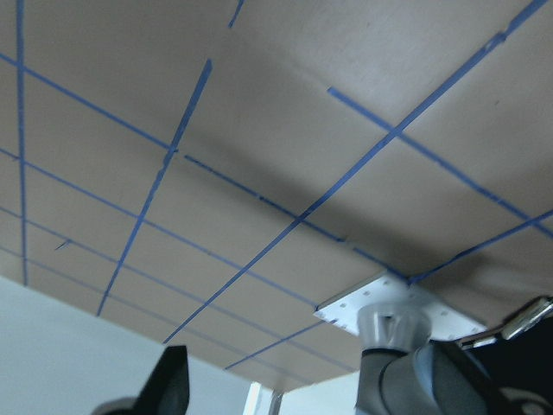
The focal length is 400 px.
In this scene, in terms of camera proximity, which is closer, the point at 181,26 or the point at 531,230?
the point at 181,26

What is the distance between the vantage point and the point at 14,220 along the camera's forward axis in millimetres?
947

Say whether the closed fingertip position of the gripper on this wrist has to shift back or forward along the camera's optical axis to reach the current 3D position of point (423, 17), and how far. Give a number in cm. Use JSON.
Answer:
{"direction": "forward", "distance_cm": 24.2}

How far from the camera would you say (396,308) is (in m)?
0.783

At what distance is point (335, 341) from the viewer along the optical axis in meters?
1.030

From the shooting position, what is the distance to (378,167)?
56.2 centimetres

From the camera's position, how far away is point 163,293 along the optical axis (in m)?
1.060

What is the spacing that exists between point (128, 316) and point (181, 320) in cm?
20.5

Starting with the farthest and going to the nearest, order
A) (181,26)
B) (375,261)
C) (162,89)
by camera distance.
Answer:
(375,261), (162,89), (181,26)

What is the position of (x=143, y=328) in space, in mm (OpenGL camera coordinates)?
(-442, -397, -1314)

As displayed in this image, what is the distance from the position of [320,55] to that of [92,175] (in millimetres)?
491

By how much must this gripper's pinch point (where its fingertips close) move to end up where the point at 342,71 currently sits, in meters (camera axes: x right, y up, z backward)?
(0.063, 0.215, -0.306)

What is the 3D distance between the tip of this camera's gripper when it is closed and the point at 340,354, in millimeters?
998

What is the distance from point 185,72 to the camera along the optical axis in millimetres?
518

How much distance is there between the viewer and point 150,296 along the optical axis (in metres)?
1.095

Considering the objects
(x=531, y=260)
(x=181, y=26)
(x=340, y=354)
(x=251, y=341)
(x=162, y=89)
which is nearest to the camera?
(x=181, y=26)

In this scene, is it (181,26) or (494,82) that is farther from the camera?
(181,26)

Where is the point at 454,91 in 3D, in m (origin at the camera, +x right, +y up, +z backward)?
(0.198, 0.131, -0.452)

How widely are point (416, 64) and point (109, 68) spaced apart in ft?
1.291

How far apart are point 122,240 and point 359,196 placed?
559 millimetres

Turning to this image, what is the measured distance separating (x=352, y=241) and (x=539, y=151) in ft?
1.031

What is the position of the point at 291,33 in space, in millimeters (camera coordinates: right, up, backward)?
(15, 193, -446)

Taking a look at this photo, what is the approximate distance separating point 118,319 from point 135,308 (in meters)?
0.163

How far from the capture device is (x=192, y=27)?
0.468 meters

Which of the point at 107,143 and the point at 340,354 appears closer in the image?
the point at 107,143

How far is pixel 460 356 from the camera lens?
5.09 inches

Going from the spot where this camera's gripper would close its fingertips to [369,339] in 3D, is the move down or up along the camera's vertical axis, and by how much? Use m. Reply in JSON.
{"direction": "down", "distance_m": 0.198}
